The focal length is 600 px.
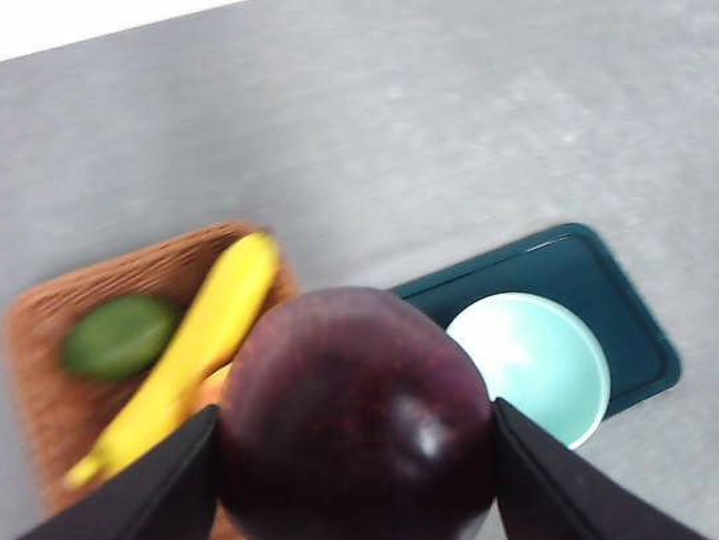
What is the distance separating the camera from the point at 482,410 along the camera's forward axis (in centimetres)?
10.6

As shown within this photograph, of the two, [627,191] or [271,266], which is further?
[627,191]

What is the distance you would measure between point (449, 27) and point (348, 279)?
0.317 m

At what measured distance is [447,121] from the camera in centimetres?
59.1

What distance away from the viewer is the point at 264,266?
0.414 meters

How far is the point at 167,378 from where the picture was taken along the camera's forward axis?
1.343 feet

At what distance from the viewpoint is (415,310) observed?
0.117 meters

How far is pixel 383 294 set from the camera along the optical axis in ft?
0.391

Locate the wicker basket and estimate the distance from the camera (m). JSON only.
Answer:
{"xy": [41, 352], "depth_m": 0.414}

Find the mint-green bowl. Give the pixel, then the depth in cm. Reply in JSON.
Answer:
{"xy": [535, 360], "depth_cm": 48.1}

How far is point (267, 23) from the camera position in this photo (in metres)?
0.627

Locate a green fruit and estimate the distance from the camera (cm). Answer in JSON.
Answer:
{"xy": [117, 335], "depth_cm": 41.2}

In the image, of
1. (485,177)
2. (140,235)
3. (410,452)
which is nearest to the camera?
(410,452)

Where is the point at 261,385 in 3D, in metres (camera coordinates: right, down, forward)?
(-0.017, 0.020, 0.103)

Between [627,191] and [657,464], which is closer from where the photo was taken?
[657,464]

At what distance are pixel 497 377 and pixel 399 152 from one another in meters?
0.230

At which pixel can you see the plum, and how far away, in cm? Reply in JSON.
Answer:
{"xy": [357, 432], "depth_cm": 9.4}

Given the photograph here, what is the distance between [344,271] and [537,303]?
0.532ft

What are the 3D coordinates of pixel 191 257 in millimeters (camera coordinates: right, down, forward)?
(-126, -9, 447)

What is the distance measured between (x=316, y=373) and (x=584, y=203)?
0.519 metres

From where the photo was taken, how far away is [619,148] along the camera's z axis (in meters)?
0.594
